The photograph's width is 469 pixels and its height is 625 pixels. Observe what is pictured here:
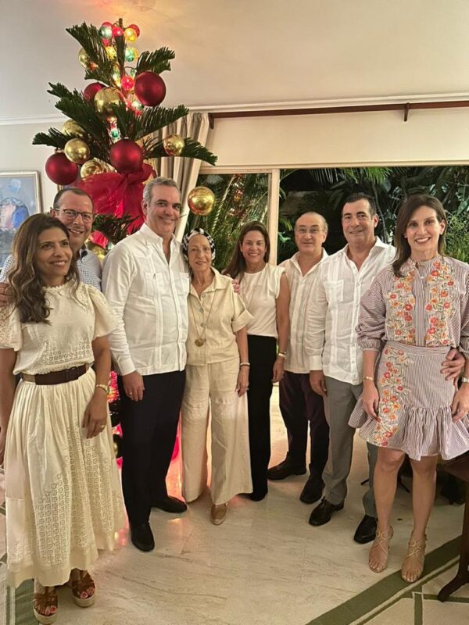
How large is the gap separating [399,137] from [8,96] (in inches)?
139

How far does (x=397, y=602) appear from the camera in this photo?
65.4 inches

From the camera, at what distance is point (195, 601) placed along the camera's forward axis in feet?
5.48

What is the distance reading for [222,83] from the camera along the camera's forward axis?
11.5 feet

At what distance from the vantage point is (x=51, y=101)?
13.4 ft

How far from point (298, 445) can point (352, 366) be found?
886mm

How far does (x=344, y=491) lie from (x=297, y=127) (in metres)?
3.13

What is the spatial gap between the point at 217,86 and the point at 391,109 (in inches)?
58.7

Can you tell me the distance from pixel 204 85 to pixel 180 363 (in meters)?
2.64

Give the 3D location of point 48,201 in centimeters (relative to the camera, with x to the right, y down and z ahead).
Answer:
(-200, -119, 464)

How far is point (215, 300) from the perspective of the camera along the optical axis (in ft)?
6.78

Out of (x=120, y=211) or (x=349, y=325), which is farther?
(x=120, y=211)

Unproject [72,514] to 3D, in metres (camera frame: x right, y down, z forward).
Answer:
(-0.57, 0.72, 1.53)

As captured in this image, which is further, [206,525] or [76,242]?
[206,525]

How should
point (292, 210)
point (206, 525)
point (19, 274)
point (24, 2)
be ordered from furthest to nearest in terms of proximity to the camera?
point (292, 210), point (24, 2), point (206, 525), point (19, 274)

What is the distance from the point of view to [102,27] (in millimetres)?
2180

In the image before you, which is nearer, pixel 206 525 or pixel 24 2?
pixel 206 525

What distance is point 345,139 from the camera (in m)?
3.87

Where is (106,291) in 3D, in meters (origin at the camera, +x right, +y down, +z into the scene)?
(-0.53, -0.09, 1.81)

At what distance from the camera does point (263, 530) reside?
2.12m

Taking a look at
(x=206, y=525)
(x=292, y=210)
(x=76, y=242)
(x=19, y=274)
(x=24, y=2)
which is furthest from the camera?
(x=292, y=210)

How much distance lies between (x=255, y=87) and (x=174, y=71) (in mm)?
677

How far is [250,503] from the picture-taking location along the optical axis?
2.35 metres
